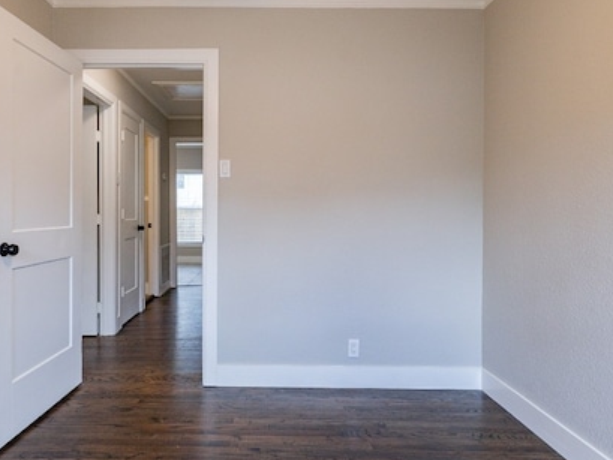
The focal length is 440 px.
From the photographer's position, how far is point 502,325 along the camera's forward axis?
268 centimetres

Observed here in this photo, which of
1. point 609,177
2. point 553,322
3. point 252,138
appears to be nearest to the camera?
point 609,177

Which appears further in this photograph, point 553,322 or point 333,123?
point 333,123

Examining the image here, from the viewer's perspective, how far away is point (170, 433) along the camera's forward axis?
2168mm

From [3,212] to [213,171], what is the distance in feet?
3.83

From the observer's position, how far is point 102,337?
146 inches

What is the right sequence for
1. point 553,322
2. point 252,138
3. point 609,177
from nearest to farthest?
point 609,177
point 553,322
point 252,138

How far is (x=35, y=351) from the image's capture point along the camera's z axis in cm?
218

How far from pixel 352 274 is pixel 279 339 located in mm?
613

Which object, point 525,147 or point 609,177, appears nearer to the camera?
point 609,177

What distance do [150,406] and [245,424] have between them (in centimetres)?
57

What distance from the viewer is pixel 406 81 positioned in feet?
9.16

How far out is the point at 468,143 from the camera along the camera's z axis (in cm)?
285

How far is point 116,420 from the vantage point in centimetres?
227

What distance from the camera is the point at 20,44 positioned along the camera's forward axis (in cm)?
198

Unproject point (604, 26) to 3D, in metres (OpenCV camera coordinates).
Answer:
(1.20, -0.83, 1.92)

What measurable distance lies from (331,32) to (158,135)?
3381 mm

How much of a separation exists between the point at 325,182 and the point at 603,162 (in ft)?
4.50

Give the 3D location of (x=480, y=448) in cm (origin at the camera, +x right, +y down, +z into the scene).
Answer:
(80, 102, 221)

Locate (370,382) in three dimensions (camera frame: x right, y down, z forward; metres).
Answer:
(0.39, 0.95, 2.86)

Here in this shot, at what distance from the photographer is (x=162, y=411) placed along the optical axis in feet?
7.89

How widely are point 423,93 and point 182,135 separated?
412cm
